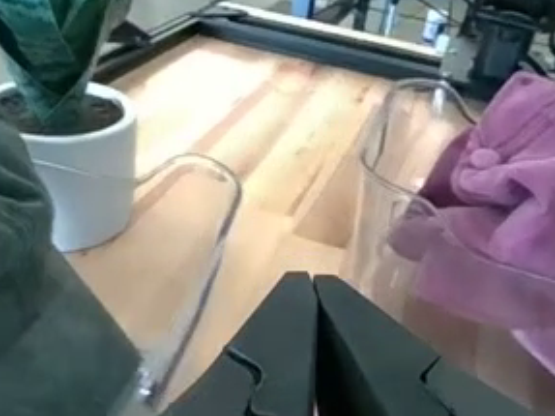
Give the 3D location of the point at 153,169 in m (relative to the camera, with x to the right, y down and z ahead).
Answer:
(-0.099, -0.031, 0.499)

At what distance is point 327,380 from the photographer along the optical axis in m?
0.089

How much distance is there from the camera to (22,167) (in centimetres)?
25.5

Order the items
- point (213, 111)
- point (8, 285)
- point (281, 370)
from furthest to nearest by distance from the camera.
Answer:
point (213, 111) → point (8, 285) → point (281, 370)

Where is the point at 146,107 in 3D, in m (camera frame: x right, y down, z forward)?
(-0.127, -0.097, 0.602)

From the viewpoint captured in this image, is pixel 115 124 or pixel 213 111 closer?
pixel 115 124

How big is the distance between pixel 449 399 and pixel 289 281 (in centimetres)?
4.2

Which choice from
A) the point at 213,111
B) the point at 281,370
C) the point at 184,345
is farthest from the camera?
the point at 213,111

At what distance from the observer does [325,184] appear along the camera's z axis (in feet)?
1.693

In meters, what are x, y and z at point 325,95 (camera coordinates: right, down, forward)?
(0.053, -0.125, 0.697)

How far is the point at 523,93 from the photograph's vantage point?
0.394 m

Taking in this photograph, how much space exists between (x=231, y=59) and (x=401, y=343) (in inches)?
28.44

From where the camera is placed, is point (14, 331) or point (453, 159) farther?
point (453, 159)

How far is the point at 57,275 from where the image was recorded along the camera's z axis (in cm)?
26.5

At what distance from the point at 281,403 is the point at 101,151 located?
1.094ft

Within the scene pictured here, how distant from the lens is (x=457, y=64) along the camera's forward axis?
2.463 ft

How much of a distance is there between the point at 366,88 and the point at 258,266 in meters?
0.398

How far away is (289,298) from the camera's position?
0.306 feet

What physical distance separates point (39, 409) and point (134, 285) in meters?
0.144

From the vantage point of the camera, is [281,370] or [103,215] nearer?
[281,370]

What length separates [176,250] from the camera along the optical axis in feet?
1.345

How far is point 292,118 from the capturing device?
2.058ft

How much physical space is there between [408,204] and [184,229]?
184mm
